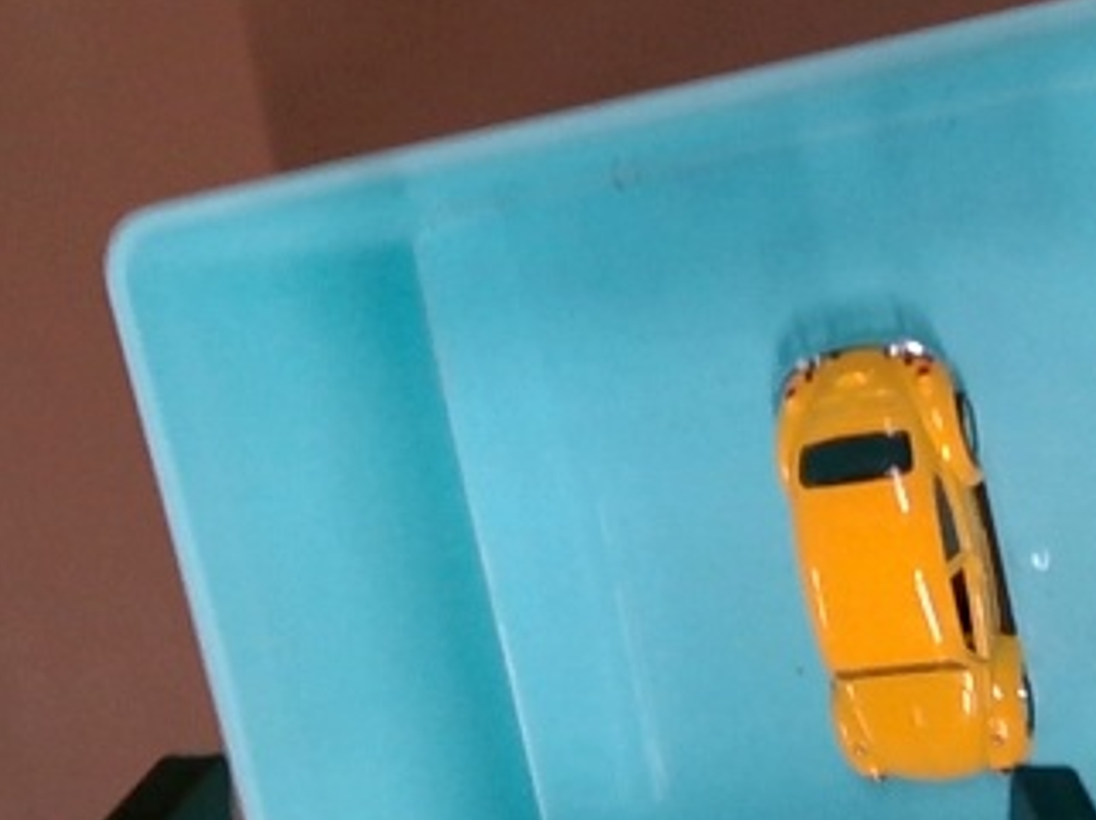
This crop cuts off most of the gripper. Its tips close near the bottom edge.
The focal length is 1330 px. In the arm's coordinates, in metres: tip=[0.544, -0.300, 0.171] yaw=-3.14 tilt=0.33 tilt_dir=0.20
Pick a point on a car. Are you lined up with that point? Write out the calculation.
Car: pixel (906, 562)
Spot straight below the gripper: (864, 468)
Offset right in the picture ~ 0.010 m
Offset up in the picture ~ -0.021 m
Picture right, in the arm's axes = (cos(yaw), sin(yaw)) = (cos(-3.14), sin(-3.14)) = (-1.000, -0.002)
Picture up, in the arm's axes = (-sin(yaw), cos(yaw)) = (0.002, -1.000)
Move = offset right * picture right + offset up * picture up = 0.010 * (-1.000, -0.002) + (-0.021) * (0.002, -1.000) = (-0.010, 0.021) m
Target = tip + move = (0.544, -0.300) + (-0.010, 0.021) = (0.534, -0.279) m
Distance to move = sqrt((-0.010)**2 + 0.021**2) = 0.023 m
Lined up (within 0.02 m)? 0.023 >= 0.02, so no
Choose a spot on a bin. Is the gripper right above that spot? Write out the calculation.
Bin: pixel (268, 582)
Spot straight below the gripper: (864, 468)
Offset right in the picture ~ -0.123 m
Offset up in the picture ~ -0.022 m
Picture right, in the arm's axes = (cos(yaw), sin(yaw)) = (cos(-3.14), sin(-3.14)) = (-1.000, -0.002)
Picture up, in the arm's axes = (-sin(yaw), cos(yaw)) = (0.002, -1.000)
Move = offset right * picture right + offset up * picture up = -0.123 * (-1.000, -0.002) + (-0.022) * (0.002, -1.000) = (0.123, 0.022) m
Target = tip + move = (0.544, -0.300) + (0.123, 0.022) = (0.667, -0.278) m
Distance to move = sqrt(0.123**2 + 0.022**2) = 0.125 m
Lined up (within 0.02 m)? 0.125 >= 0.02, so no
